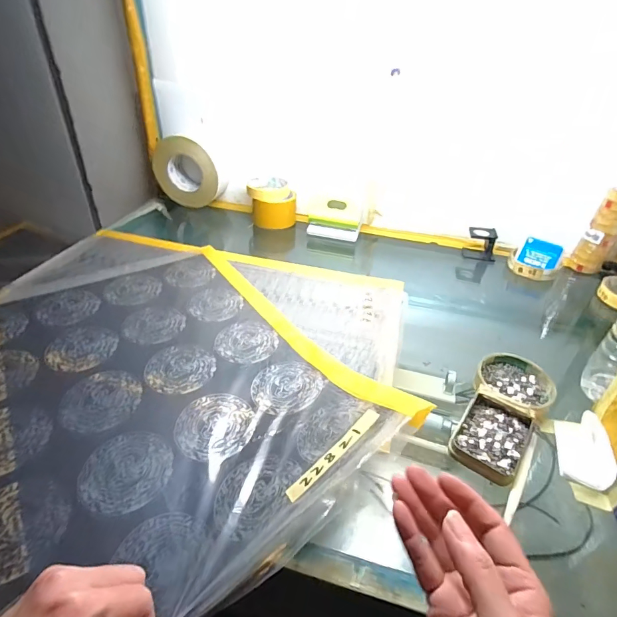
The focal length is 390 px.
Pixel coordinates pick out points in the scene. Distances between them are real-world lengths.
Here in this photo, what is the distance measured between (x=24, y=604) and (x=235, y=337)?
323 millimetres

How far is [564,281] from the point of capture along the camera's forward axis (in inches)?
30.03

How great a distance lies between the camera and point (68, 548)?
0.999 feet

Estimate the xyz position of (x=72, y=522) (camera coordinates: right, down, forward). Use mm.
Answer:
(-193, 175, 317)

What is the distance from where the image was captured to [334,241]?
0.78 m

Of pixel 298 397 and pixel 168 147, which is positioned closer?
pixel 298 397

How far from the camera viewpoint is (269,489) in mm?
328

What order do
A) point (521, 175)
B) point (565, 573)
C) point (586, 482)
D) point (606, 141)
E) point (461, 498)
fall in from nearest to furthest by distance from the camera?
point (461, 498) < point (586, 482) < point (565, 573) < point (606, 141) < point (521, 175)

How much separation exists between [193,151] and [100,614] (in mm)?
733

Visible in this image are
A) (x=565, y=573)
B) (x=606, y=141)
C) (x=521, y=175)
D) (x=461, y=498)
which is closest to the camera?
(x=461, y=498)

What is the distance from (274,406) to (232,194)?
1.960 ft

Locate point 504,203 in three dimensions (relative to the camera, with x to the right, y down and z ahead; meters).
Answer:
(0.434, -0.231, 0.858)

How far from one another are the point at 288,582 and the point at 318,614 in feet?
0.18

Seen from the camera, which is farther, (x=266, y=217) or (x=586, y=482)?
(x=266, y=217)

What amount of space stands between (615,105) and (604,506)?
741 millimetres

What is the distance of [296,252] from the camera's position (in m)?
0.84

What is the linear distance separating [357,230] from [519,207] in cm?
37.6

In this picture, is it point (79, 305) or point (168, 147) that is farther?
point (168, 147)

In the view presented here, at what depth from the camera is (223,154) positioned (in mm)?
823

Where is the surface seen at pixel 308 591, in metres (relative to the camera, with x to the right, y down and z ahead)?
(0.000, 0.396, 0.545)

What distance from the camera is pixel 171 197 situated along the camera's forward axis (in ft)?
2.67

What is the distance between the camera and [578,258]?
709mm

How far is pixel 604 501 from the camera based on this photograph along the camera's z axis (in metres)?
0.35
